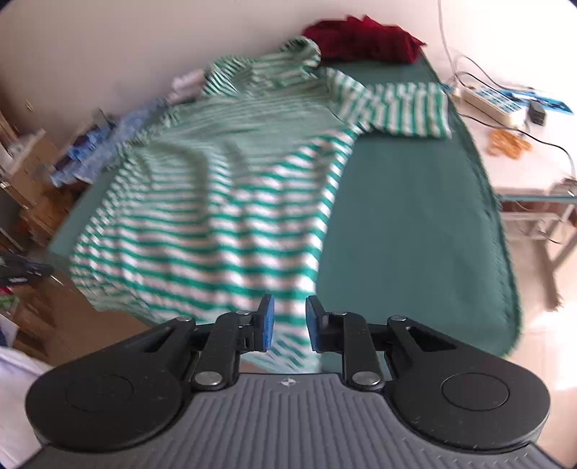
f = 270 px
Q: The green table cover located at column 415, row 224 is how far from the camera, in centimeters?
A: 21.4
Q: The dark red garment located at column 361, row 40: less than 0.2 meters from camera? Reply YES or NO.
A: NO
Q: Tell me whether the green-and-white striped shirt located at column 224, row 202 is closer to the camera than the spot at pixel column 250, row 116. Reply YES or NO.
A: YES
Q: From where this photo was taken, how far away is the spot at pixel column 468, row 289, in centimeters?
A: 16.8
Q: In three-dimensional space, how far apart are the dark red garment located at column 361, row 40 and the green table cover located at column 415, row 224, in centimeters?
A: 47.3
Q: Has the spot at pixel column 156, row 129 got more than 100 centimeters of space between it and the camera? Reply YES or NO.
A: NO
